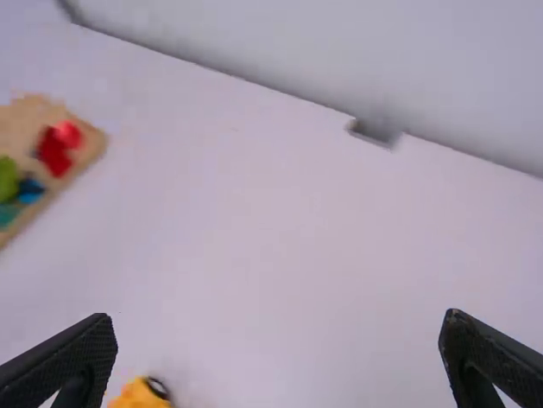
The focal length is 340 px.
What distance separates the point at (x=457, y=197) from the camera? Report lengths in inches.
14.2 inches
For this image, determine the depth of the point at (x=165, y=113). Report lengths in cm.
53.5 centimetres
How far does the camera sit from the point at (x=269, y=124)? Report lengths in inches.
18.8 inches
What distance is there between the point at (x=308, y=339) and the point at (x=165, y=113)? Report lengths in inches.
15.8 inches
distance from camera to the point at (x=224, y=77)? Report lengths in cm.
55.2 centimetres
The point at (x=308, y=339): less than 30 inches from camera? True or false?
true
